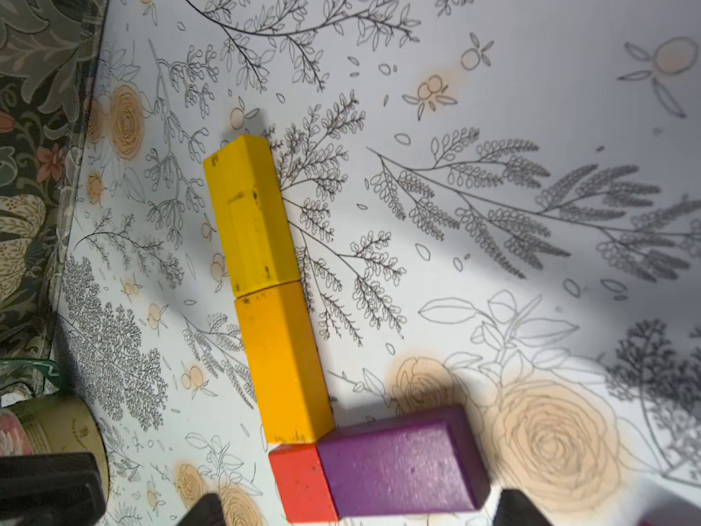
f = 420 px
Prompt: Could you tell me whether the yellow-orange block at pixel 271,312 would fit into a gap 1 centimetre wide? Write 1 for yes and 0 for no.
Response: 0

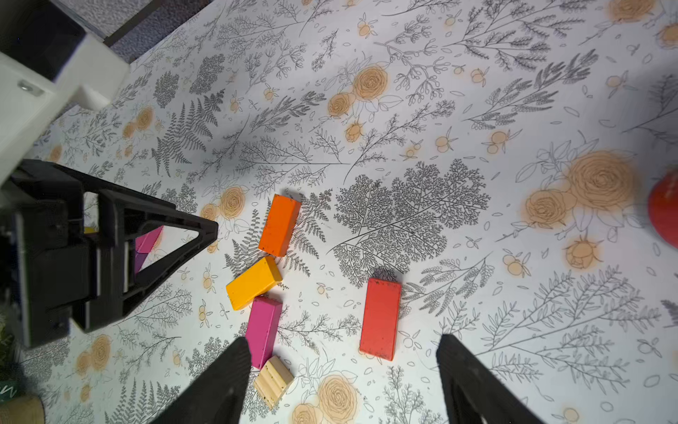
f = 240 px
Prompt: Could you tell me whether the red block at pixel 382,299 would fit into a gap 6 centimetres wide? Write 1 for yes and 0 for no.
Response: 1

